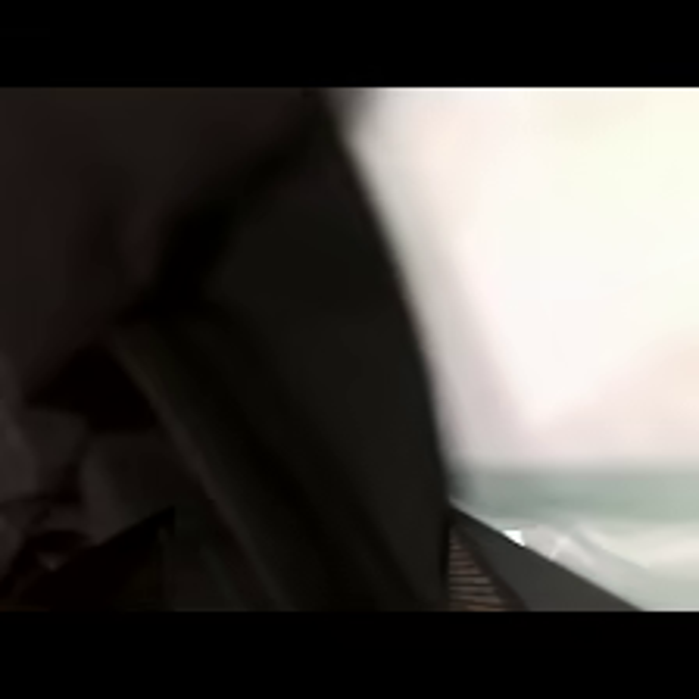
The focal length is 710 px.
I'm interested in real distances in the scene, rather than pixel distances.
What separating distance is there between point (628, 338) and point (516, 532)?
0.06 metres

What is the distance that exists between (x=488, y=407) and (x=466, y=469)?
0.81 inches

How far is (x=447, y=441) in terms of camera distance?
173 mm

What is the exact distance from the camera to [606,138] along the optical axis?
12.1cm

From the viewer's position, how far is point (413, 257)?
0.15 meters

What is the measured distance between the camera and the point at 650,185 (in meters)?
0.12

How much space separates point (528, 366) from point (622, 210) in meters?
0.04

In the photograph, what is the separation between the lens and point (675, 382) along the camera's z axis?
0.13 metres

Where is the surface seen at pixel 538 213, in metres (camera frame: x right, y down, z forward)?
(0.043, -0.032, 0.132)

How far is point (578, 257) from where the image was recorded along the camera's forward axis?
0.13 meters

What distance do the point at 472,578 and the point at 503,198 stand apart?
91 mm

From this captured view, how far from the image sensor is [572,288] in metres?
0.14

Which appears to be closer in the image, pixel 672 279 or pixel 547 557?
pixel 672 279

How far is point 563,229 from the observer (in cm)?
13.2

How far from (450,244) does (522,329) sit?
0.02 meters

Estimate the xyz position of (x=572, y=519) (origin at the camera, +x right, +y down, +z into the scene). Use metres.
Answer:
(0.061, 0.030, 0.162)

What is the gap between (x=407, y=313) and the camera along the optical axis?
0.16 metres

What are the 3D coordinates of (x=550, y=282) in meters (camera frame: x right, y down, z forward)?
(0.047, -0.020, 0.136)

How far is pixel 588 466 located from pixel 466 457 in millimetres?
29
